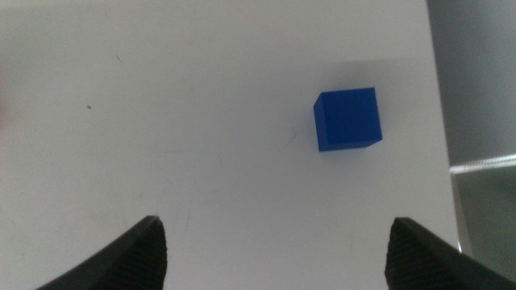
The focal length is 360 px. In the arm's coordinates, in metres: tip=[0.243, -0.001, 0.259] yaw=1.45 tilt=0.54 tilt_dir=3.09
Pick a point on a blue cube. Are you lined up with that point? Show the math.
Blue cube: pixel (347, 118)
Going straight down, the gripper lands at: (275, 221)
Error right in the picture ≈ 0.064 m
Error up in the picture ≈ 0.092 m
Picture right, in the arm's axes = (cos(yaw), sin(yaw)) = (cos(1.45), sin(1.45)) = (0.121, 0.993)
Picture up, in the arm's axes = (-sin(yaw), cos(yaw)) = (-0.993, 0.121)
Move = error right × picture right + error up × picture up = 0.064 × (0.121, 0.993) + 0.092 × (-0.993, 0.121) = (-0.084, 0.075) m
Target = tip + move = (0.243, -0.001) + (-0.084, 0.075) = (0.159, 0.074) m
Distance to move = √((-0.084)² + 0.075²) = 0.113 m
Lined up (within 0.02 m)? 0.113 ≥ 0.02, so no
